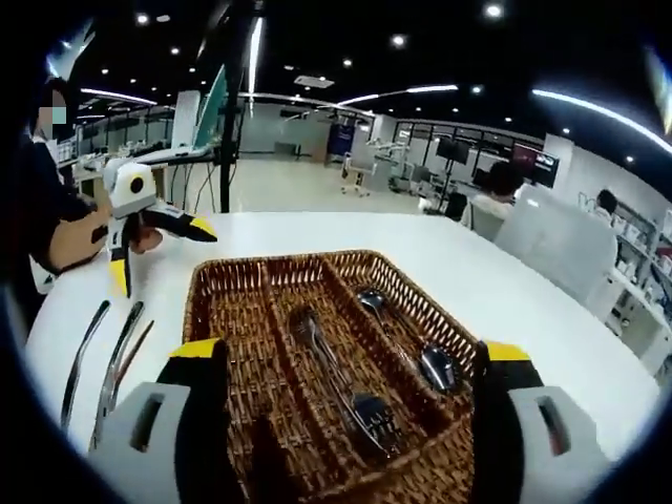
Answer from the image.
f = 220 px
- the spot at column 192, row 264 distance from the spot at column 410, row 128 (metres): 6.328
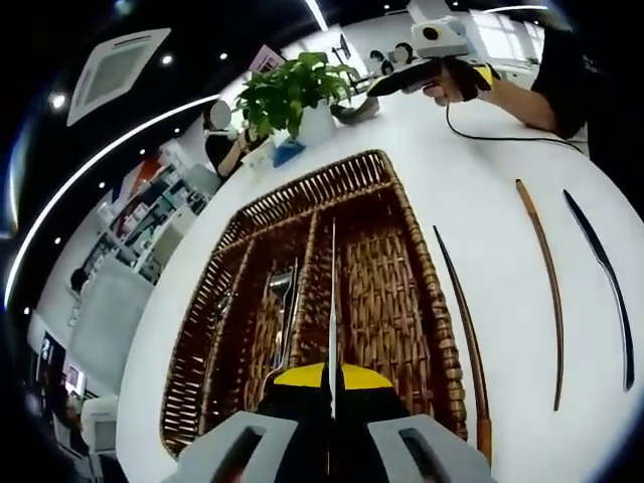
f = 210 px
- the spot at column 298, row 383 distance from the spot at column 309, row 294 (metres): 0.074
